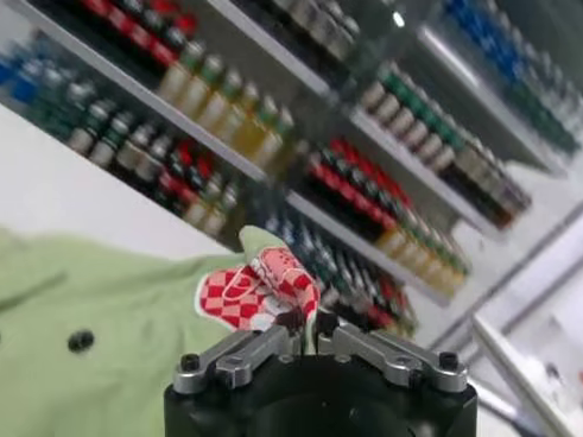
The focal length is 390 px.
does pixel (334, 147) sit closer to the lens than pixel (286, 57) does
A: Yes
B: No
B
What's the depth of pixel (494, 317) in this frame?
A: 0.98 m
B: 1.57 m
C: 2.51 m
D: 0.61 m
C
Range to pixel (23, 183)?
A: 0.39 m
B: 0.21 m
A
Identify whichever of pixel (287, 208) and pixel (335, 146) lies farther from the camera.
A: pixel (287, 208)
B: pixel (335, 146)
A
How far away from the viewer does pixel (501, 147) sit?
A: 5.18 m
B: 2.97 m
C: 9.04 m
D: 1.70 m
D
